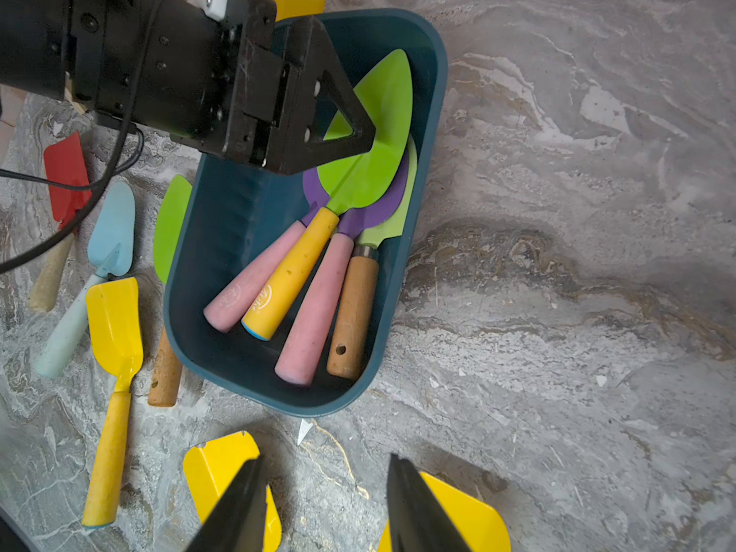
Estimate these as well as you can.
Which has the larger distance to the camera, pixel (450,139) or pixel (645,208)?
Pixel (450,139)

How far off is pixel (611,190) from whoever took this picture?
237 mm

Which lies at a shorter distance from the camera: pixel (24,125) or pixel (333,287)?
Pixel (333,287)

